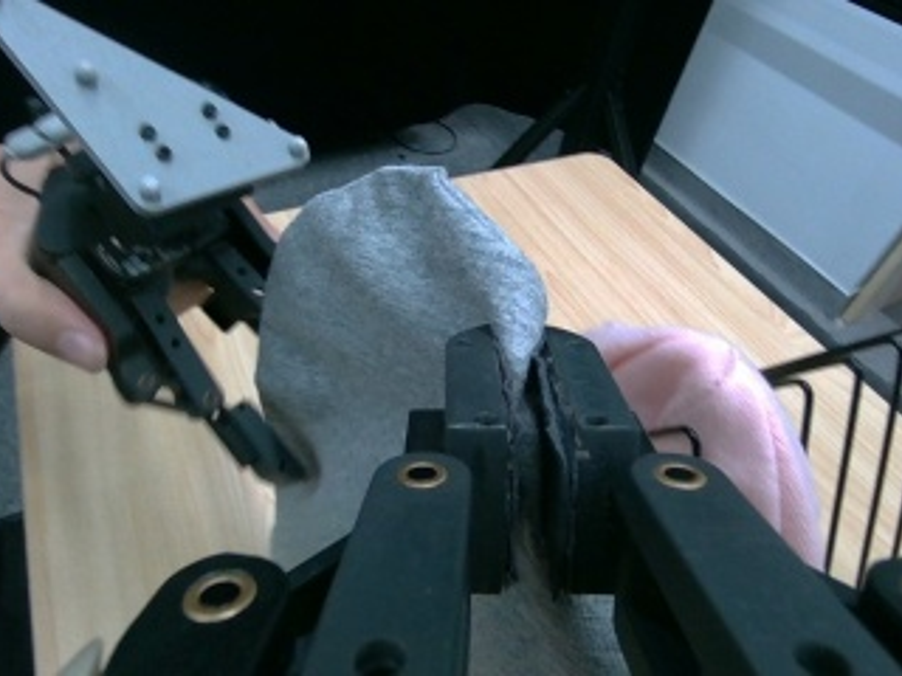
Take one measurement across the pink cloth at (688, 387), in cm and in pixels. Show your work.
Real size ≈ 9.7 cm
Endpoints: (613, 325), (817, 493)
Size in pixels = √((817 - 613)² + (493 - 325)²) = 264 px
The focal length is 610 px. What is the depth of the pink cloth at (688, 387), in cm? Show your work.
Distance = focal length · real size / size in pixels = 610 · 9.7 / 264 = 22.4 cm
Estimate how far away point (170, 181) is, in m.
0.191
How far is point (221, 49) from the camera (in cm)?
133.4
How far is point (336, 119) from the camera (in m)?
1.603
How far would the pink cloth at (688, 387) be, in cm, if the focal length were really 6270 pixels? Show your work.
Distance = focal length · real size / size in pixels = 6270 · 9.7 / 264 = 230.4 cm
